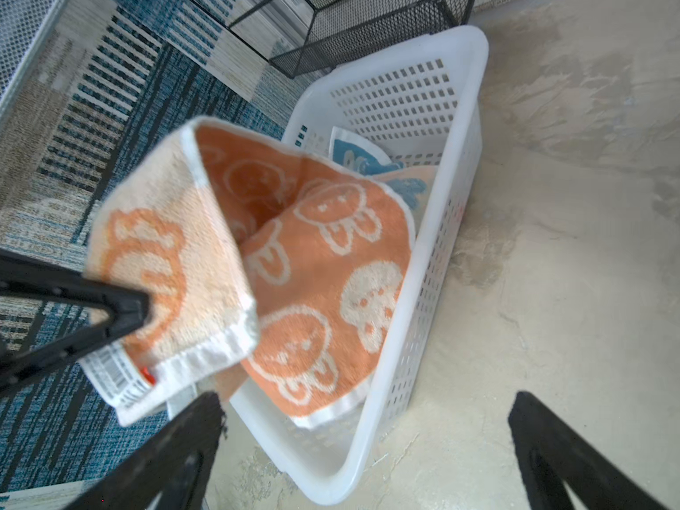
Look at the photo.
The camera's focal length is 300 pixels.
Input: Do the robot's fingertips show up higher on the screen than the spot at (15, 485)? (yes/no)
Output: Yes
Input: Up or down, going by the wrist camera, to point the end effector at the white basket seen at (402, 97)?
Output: Up
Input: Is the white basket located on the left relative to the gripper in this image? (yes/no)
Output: No
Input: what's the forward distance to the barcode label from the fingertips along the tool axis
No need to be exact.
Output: 3 cm
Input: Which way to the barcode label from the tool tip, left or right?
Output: Left
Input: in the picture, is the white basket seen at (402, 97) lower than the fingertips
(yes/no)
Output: No
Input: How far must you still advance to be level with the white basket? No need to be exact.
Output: 30 cm
